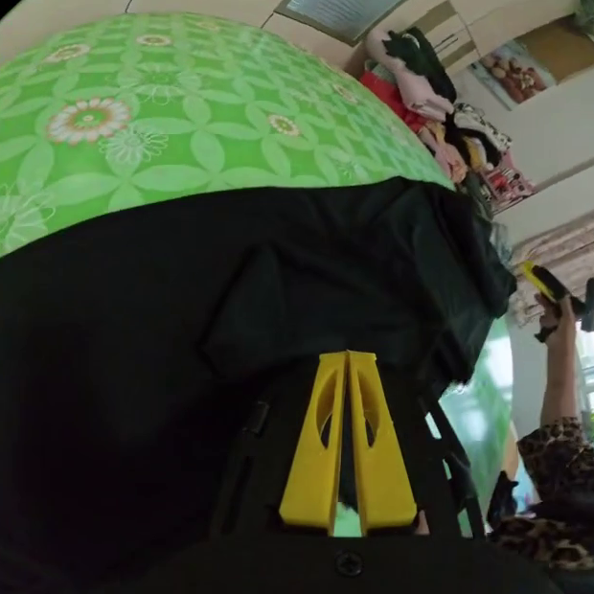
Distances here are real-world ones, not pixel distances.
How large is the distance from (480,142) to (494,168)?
0.27 meters

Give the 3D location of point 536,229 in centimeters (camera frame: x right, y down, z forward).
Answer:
(187.0, -67.4, 162.4)

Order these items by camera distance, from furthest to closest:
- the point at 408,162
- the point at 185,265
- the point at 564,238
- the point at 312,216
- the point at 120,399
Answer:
the point at 564,238 → the point at 408,162 → the point at 312,216 → the point at 185,265 → the point at 120,399

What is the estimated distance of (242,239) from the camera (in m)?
0.24

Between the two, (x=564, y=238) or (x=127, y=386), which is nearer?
(x=127, y=386)

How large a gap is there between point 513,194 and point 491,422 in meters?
2.22

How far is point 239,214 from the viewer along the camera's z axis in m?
0.25

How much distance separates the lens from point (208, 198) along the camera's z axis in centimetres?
23.8

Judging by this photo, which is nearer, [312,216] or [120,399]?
[120,399]

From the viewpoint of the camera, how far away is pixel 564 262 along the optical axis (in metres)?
1.36

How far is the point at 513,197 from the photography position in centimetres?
172.3

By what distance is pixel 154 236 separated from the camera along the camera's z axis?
0.643ft

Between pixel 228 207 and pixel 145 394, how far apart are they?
172 mm

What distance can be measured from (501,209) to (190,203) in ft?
8.08

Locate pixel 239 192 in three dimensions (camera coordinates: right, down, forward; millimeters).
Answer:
(-57, -104, 260)

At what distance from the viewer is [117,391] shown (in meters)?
0.14

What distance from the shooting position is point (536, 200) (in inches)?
62.30

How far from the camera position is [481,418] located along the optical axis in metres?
0.38

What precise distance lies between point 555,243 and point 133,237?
2420 mm

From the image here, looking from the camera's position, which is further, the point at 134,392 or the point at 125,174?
the point at 125,174

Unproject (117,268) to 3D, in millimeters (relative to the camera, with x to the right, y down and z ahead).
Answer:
(-127, -25, 171)

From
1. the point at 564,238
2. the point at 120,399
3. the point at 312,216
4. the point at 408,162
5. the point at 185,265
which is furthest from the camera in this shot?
the point at 564,238

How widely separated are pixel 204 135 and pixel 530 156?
8.365 ft
